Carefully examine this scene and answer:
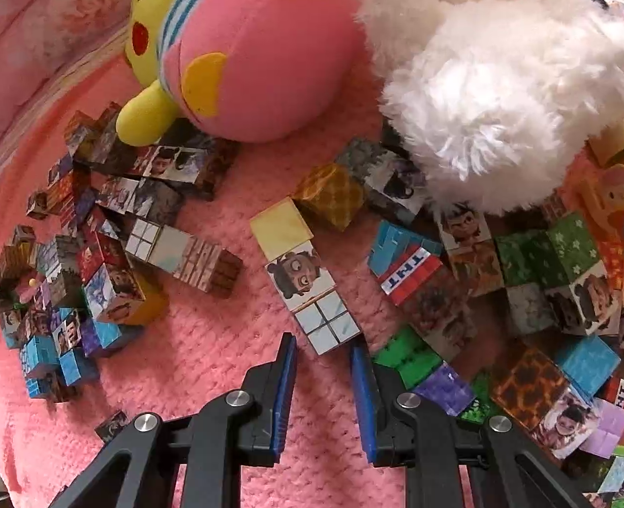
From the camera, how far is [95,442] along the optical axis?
0.496ft

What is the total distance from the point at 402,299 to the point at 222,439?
66 mm

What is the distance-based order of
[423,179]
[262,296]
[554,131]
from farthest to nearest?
[262,296] → [423,179] → [554,131]

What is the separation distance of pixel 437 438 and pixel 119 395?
18.3cm

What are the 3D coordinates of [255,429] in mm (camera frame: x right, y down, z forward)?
(-15, 45, 69)

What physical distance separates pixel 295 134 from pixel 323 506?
0.616ft

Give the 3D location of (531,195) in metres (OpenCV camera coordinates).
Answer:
(0.056, -0.016, 0.062)

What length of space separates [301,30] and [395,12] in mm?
34

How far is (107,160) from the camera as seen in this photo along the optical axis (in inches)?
5.47

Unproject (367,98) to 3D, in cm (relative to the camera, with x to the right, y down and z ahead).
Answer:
(2.8, -8.1, 14.2)

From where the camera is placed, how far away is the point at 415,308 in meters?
0.092

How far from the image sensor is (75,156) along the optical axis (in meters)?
0.146

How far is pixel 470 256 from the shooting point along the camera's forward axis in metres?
0.105

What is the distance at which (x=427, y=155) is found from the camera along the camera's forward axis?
0.213 feet

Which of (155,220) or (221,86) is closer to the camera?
(221,86)

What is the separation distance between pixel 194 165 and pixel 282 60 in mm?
70

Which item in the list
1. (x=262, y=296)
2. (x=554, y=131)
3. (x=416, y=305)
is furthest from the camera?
(x=262, y=296)

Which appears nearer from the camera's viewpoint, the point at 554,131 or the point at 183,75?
the point at 554,131

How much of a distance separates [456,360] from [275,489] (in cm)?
10.9

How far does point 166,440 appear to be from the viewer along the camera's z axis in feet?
0.210

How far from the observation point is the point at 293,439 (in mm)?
122

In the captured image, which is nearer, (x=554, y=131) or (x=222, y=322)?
(x=554, y=131)

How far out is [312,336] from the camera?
0.110 metres
